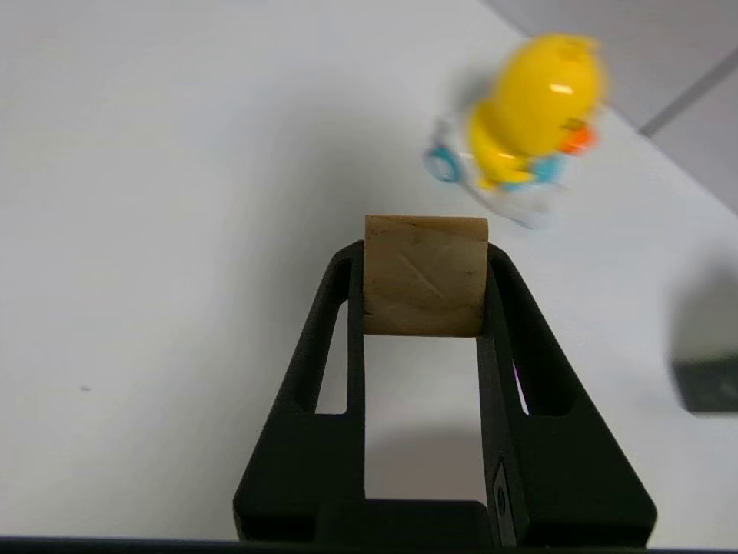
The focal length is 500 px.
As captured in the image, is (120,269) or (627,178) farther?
(627,178)

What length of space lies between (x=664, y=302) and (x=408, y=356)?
18.3 centimetres

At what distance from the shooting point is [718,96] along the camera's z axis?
30.9 cm

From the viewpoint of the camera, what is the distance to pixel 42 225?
295mm

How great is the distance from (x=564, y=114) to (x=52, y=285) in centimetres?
29.2

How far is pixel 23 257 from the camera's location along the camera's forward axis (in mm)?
289

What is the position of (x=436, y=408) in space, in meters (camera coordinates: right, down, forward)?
(0.040, 0.078, 0.296)

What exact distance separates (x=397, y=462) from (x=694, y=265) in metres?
0.249

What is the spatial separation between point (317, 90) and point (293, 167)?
62 millimetres

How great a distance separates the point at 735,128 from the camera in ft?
1.032

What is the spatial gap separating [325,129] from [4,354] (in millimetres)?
232

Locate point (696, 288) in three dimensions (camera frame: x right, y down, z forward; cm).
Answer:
(22.8, 0.8, 34.3)

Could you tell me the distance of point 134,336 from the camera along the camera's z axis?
0.285 meters

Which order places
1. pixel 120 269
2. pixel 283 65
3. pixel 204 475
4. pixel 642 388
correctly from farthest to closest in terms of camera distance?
pixel 283 65, pixel 642 388, pixel 120 269, pixel 204 475

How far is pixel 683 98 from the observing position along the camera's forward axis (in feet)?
1.069

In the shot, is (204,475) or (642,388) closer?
(204,475)

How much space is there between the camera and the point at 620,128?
0.371m

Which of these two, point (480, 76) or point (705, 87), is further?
point (480, 76)

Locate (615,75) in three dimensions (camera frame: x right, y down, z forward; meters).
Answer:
(0.173, -0.142, 0.349)

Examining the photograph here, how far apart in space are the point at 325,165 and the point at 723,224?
0.292 m

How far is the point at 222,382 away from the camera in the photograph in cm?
28.5

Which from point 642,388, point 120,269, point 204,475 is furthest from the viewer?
point 642,388

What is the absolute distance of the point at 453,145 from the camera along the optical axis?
1.033 feet
